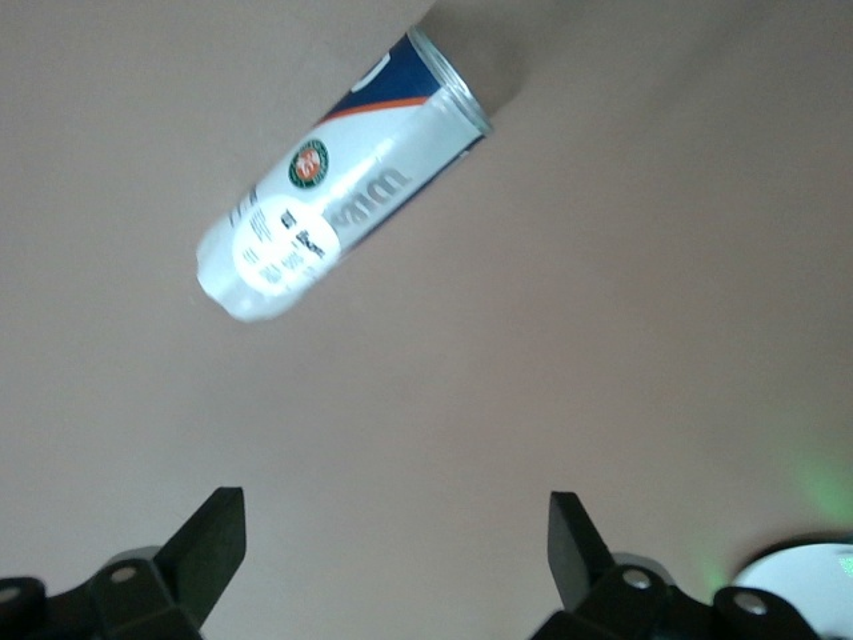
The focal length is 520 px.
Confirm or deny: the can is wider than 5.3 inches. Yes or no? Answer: no
